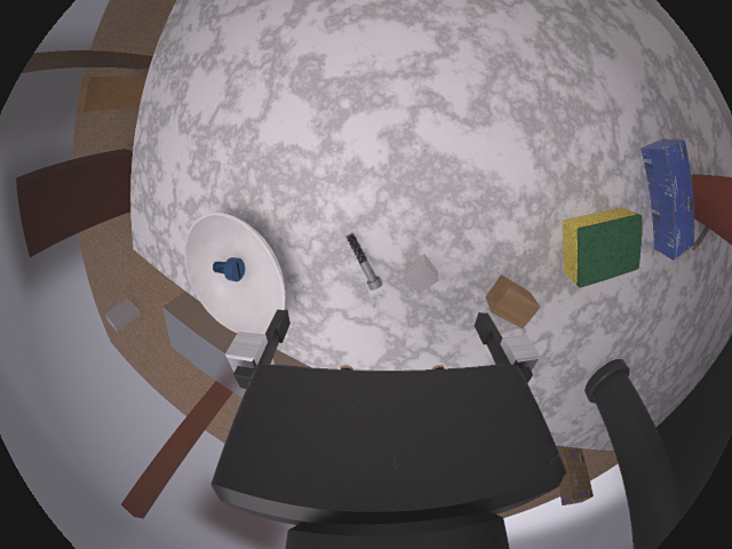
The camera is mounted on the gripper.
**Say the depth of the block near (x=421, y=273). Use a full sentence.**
The depth of the block near (x=421, y=273) is 22.9cm.

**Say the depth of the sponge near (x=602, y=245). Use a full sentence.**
The depth of the sponge near (x=602, y=245) is 15.8cm.

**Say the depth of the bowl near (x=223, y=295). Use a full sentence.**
The depth of the bowl near (x=223, y=295) is 31.9cm.

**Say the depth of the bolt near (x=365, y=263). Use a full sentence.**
The depth of the bolt near (x=365, y=263) is 25.1cm.

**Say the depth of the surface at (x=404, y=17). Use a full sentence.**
The depth of the surface at (x=404, y=17) is 14.5cm.

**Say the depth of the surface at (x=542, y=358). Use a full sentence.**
The depth of the surface at (x=542, y=358) is 26.4cm.

